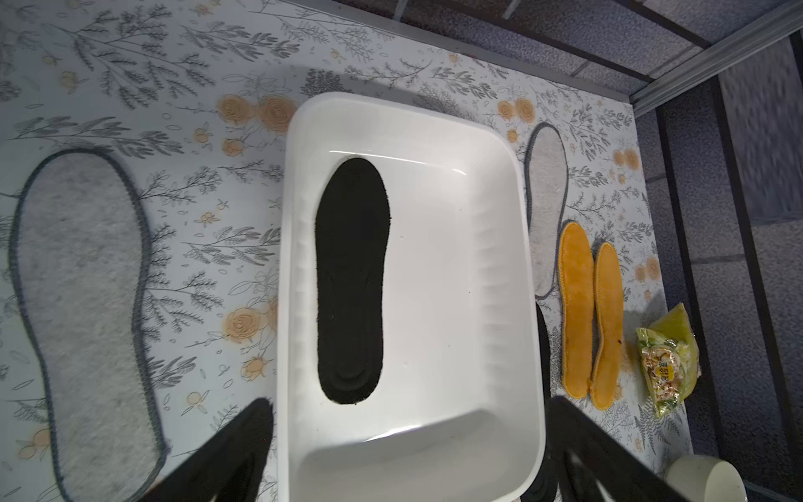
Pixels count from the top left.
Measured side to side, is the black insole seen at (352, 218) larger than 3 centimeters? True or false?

True

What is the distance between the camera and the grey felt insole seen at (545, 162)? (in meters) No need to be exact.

I'd say 0.43 meters.

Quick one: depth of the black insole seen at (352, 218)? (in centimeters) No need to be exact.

About 29 centimeters from the camera.

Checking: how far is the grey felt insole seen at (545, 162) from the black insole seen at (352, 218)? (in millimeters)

About 316 millimeters apart.

